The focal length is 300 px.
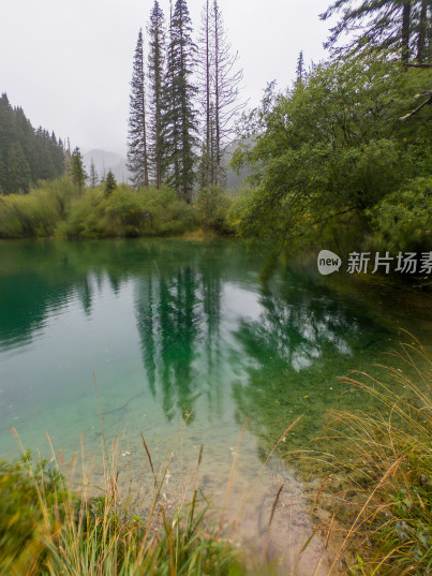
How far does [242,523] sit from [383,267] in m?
9.65

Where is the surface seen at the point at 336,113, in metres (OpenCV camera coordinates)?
(2.90, -4.39, 7.54)

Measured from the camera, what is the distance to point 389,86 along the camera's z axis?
23.2 feet

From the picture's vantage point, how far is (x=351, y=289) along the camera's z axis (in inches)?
397

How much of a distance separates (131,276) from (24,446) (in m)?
9.04

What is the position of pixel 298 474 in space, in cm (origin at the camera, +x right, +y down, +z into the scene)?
(73, 171, 314)

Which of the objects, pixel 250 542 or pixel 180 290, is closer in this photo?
pixel 250 542

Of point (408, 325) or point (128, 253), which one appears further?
point (128, 253)

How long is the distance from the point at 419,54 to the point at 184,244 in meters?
14.8

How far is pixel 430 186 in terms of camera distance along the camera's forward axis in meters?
5.97

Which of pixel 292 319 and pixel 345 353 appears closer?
pixel 345 353

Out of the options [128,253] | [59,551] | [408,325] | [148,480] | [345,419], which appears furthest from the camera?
[128,253]

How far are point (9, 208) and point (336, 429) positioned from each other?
28.0 meters

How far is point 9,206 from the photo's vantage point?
75.4 feet

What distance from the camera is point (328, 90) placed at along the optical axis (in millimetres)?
7500

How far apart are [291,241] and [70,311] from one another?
680 centimetres

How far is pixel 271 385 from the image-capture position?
498cm

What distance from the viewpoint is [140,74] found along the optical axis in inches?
1022

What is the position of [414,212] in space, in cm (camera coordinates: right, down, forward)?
(356, -144, 592)

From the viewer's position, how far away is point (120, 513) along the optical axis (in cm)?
212

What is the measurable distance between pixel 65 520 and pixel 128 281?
33.5 ft

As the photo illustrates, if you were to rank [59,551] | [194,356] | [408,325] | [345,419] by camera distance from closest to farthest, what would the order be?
[59,551] < [345,419] < [194,356] < [408,325]

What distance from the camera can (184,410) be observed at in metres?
4.28
